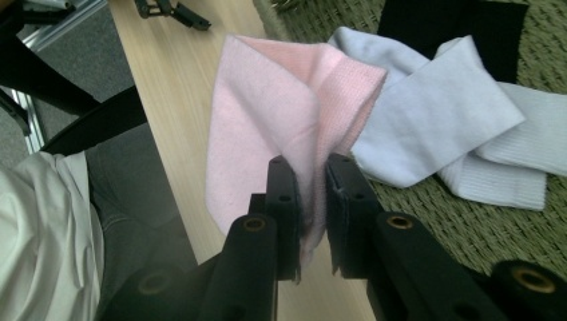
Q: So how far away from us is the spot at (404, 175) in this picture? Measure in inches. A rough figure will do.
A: 10
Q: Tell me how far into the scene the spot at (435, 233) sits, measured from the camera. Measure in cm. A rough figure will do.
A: 25
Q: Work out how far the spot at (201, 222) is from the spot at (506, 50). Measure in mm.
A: 333
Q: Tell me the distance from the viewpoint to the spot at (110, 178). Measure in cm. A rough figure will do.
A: 43
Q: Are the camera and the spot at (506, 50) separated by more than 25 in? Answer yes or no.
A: no
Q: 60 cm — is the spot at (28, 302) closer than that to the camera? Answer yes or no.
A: yes
